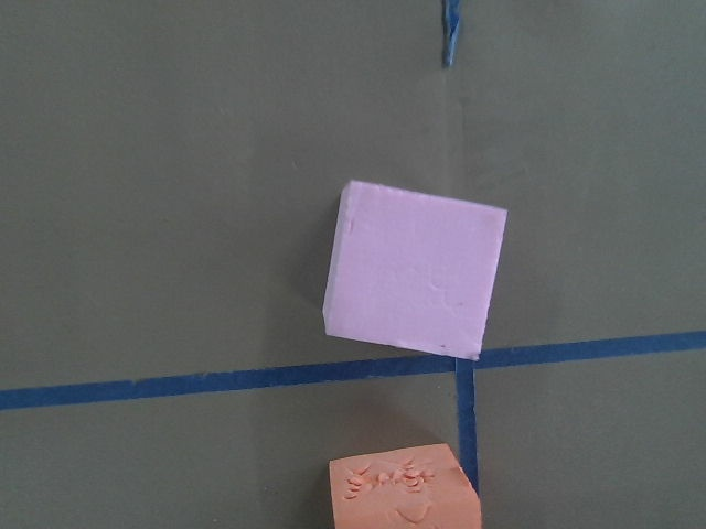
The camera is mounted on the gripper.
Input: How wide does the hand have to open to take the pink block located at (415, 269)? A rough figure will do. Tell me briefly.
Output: roughly 64 mm
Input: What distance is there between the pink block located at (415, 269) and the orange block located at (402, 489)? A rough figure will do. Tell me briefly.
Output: 97 mm or so.
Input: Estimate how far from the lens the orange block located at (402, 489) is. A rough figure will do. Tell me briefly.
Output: Looks like 219 mm.
